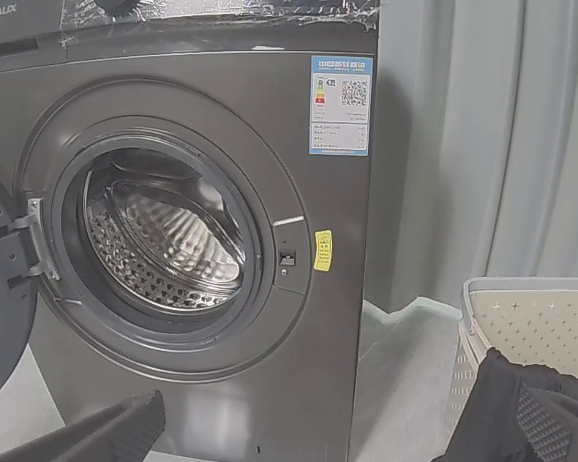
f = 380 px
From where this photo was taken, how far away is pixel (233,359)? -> 56.8 cm.
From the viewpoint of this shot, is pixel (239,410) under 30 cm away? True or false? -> False.
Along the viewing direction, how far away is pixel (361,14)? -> 34.9 cm.
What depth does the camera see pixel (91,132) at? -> 46.4 cm.
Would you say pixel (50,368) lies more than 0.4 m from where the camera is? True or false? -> True.
